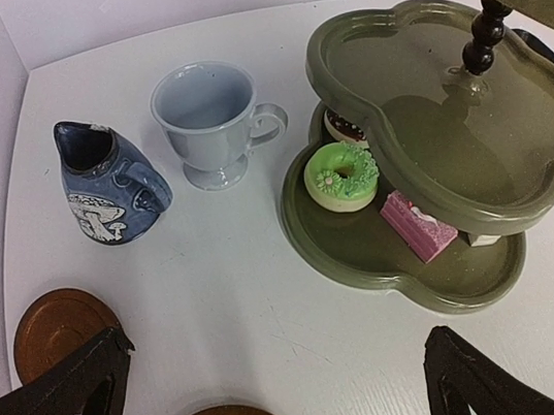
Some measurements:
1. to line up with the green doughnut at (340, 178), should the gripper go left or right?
Right.
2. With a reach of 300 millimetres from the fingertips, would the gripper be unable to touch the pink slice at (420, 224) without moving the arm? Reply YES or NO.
NO.
